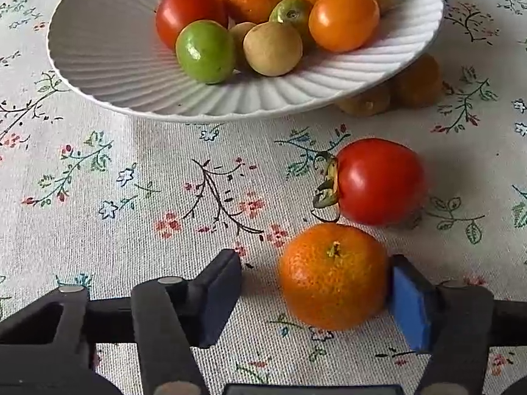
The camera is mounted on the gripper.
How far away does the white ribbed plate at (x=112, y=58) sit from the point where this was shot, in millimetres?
About 206 millimetres.
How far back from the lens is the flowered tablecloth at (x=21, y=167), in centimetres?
About 19.3 centimetres.
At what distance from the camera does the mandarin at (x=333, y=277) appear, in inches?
About 5.2 inches.
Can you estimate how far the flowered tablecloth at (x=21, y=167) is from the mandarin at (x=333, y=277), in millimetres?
About 167 millimetres.
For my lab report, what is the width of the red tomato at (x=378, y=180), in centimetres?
About 3.4 centimetres.
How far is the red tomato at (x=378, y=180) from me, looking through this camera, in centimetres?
About 15.8 centimetres.
